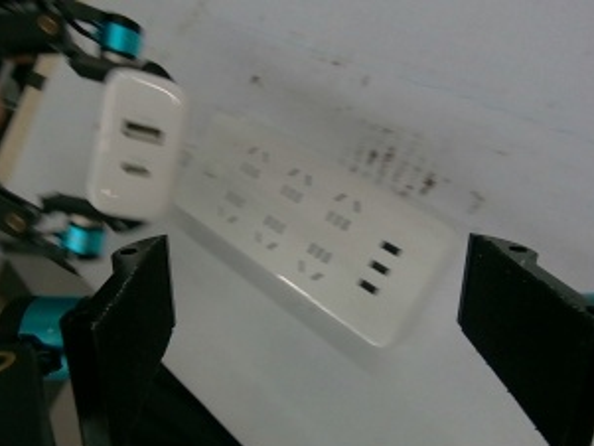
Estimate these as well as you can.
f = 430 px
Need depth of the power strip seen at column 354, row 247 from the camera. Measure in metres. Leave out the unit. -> 0.279
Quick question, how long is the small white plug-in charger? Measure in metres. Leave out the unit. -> 0.045
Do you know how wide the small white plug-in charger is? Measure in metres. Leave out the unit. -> 0.025
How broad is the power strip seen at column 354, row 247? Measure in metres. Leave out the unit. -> 0.084
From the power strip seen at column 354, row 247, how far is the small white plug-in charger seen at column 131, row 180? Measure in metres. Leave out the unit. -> 0.174
